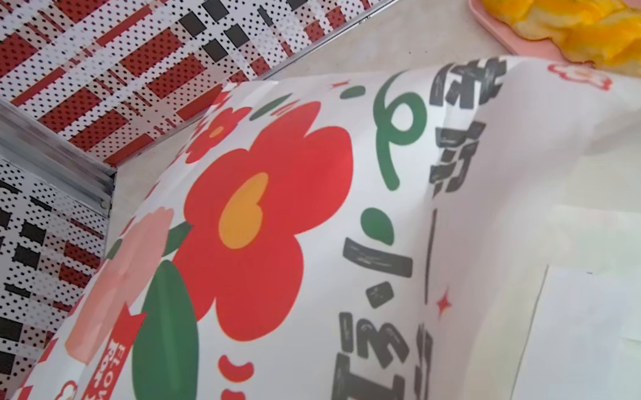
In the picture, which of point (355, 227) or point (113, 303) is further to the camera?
point (113, 303)

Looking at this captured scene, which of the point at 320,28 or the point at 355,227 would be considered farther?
the point at 320,28

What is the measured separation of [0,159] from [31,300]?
153 millimetres

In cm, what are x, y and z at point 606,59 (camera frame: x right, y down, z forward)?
(19.9, -9.4, 26.2)

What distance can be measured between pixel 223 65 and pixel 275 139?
38.9cm

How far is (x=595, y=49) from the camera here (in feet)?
0.879

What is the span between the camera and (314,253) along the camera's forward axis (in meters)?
0.160

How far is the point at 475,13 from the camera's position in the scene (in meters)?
0.372

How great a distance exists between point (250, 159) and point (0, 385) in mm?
371

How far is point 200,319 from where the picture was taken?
171 mm

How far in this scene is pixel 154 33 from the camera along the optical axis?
521 millimetres

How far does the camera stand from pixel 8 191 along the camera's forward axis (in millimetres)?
529

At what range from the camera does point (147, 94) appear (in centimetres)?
56.5

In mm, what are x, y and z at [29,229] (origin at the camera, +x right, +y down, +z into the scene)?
(-301, 33, 525)

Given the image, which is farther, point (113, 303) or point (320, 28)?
point (320, 28)

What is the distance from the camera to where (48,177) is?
0.572 metres

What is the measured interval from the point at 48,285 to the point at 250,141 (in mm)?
406

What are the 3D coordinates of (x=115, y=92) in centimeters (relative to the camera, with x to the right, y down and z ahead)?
(-22.6, -11.2, 55.6)

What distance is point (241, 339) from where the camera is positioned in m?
0.160

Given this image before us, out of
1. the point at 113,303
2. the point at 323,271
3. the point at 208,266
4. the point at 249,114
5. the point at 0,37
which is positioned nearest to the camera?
the point at 323,271

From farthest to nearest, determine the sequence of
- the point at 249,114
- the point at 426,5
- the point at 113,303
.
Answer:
the point at 426,5, the point at 249,114, the point at 113,303

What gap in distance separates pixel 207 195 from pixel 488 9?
29.7cm

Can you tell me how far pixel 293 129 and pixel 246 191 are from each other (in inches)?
1.28
